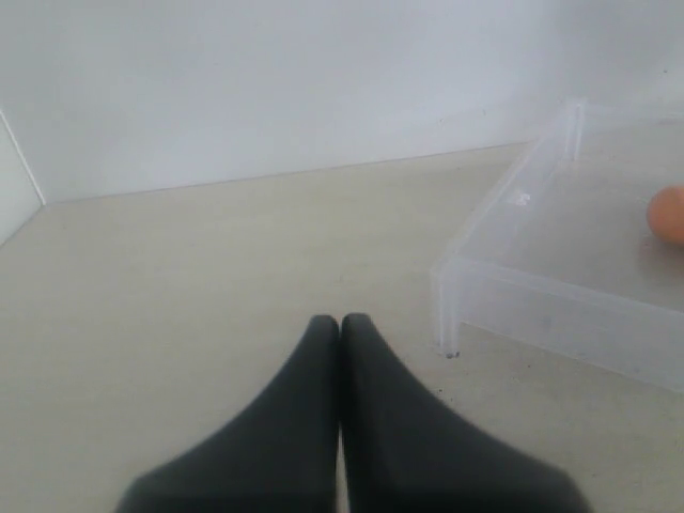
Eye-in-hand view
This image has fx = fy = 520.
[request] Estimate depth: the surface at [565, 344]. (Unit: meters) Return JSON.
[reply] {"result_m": 0.354}
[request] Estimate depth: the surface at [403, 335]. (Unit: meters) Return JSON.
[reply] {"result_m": 0.393}
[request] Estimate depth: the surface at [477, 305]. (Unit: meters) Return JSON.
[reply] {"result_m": 0.388}
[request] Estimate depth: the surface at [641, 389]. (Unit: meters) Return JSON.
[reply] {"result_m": 0.324}
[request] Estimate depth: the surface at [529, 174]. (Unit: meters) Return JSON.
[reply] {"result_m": 0.565}
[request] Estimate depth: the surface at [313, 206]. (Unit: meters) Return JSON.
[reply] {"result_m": 0.595}
